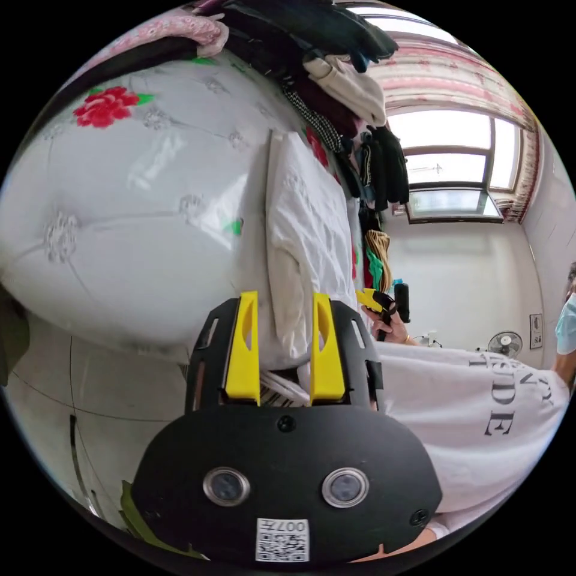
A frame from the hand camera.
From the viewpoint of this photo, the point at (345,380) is 6.6 cm away.
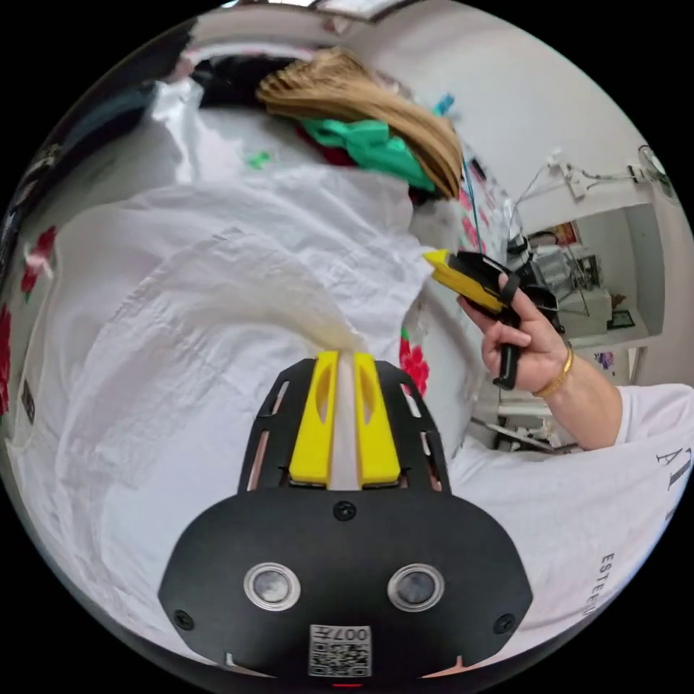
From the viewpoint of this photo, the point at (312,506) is 4.6 cm away.
